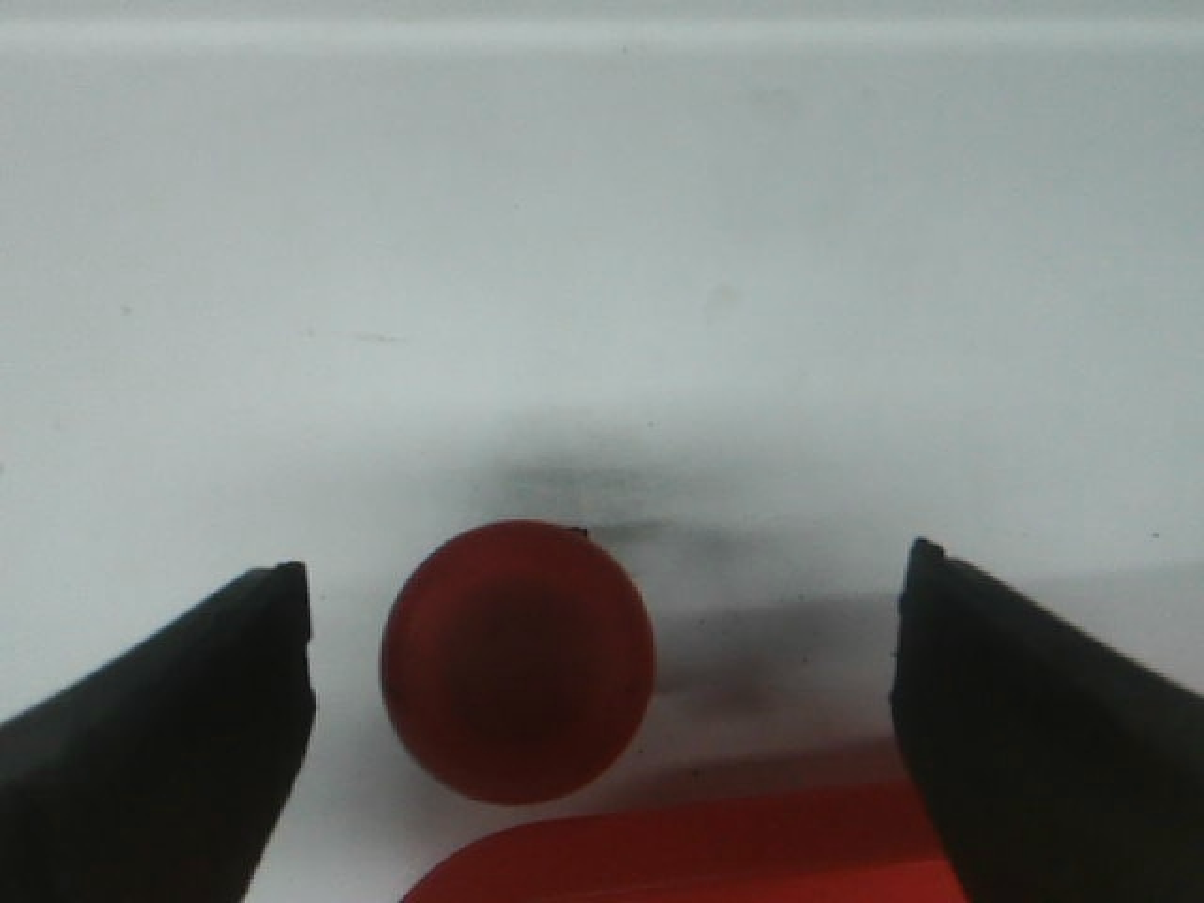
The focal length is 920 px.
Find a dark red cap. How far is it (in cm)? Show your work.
Location: (518, 659)
Opposite edges: (418, 762), (616, 564)
Span in pixels = √((616 - 418)² + (762 - 564)²) = 280 px
True span ≈ 3.9 cm
Depth = focal length · true span / span in pixels = 920 · 3.9 / 280 = 12.8 cm
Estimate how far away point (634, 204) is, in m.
0.226
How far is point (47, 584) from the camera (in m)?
0.199
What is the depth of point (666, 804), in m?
0.199
